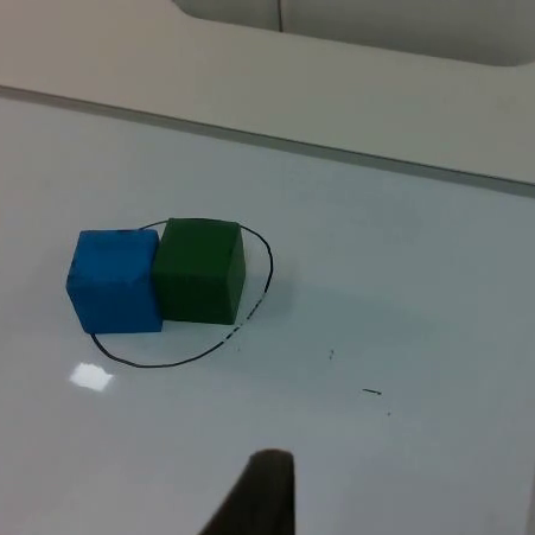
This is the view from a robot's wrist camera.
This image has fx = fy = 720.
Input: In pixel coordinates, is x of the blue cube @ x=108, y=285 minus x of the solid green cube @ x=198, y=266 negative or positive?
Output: negative
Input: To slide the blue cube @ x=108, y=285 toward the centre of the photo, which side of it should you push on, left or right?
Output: left
